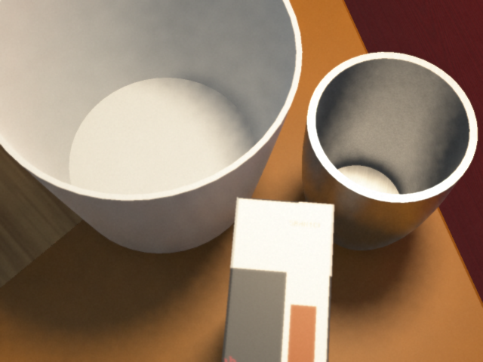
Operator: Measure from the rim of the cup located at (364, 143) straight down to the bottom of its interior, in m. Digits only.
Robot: 0.092
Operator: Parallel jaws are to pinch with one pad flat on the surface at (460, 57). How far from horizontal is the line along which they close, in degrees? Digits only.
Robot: 0
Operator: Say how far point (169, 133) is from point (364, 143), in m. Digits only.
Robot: 0.107
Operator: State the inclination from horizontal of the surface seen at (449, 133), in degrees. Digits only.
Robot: 89
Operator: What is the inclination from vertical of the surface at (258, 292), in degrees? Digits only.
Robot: 90
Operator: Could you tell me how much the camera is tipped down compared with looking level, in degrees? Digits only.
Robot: 66
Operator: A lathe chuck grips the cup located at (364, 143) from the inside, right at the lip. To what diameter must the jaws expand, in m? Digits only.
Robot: 0.065
